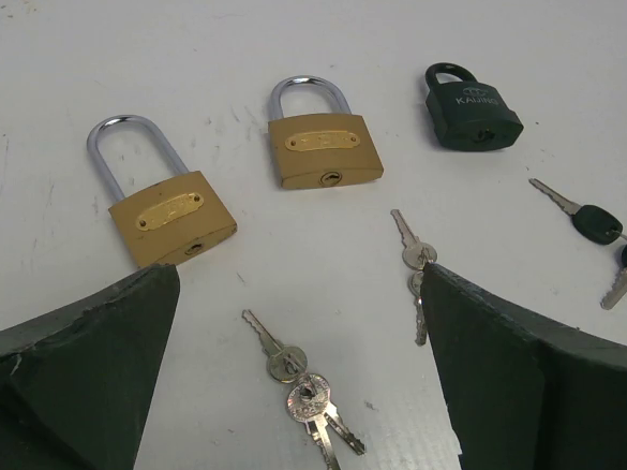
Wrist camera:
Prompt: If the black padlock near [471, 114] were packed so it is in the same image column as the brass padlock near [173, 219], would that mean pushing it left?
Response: yes

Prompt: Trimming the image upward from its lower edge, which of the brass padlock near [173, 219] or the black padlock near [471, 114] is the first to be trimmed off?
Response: the brass padlock

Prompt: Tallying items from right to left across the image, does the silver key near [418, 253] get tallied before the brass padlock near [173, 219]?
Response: yes

